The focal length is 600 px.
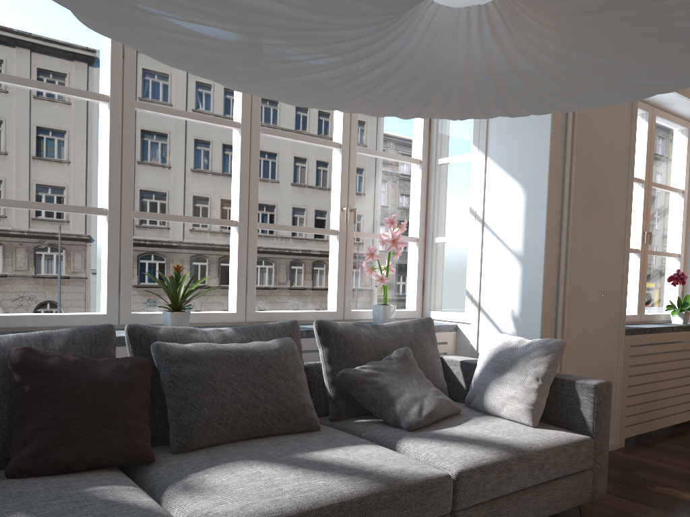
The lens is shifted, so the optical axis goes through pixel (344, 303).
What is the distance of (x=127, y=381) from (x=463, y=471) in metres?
1.27

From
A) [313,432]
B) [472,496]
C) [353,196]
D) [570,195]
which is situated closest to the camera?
[472,496]

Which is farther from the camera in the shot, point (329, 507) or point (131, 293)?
point (131, 293)

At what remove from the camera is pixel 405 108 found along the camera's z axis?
3.96ft

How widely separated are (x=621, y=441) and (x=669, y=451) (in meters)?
0.31

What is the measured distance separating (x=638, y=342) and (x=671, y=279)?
787mm

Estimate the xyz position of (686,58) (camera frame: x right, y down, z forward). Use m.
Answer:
(0.51, -0.37, 0.90)

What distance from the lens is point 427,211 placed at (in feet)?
13.5

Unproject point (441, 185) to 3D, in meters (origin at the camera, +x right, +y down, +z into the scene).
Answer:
(5.00, -6.14, 31.01)

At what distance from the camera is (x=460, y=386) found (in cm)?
338

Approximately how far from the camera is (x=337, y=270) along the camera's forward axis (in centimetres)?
369

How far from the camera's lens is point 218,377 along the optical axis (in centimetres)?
234

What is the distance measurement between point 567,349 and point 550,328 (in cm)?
22

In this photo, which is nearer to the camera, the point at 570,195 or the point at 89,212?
the point at 89,212

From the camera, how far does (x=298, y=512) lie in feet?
5.79

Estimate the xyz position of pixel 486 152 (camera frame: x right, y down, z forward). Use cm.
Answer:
(89, -94, 372)

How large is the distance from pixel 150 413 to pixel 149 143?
5269 centimetres

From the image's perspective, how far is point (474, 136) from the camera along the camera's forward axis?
3797 millimetres

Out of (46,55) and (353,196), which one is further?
(46,55)

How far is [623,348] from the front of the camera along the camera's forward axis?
399 centimetres

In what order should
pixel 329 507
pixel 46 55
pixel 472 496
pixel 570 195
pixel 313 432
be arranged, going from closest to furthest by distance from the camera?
pixel 329 507
pixel 472 496
pixel 313 432
pixel 570 195
pixel 46 55

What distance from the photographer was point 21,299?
166 ft

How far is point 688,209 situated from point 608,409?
3.05m
